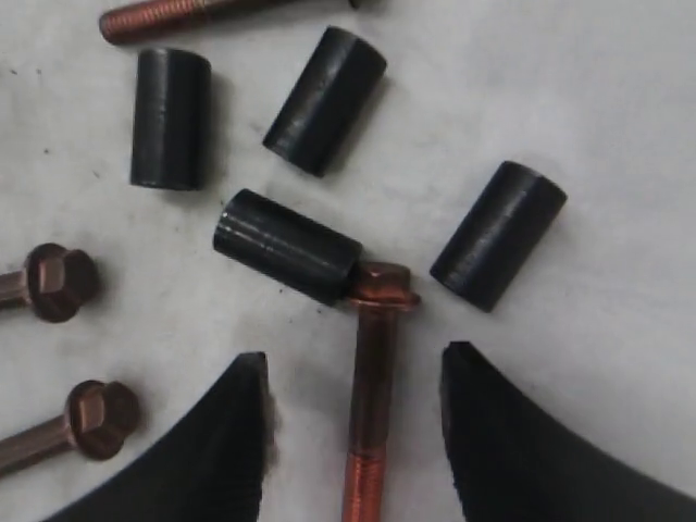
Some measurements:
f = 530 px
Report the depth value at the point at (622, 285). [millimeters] 133
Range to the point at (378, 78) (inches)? 5.1
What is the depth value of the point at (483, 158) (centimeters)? 13.4
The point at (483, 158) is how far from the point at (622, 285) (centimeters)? 4.7
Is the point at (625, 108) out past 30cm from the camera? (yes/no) no
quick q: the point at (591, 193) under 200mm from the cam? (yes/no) yes
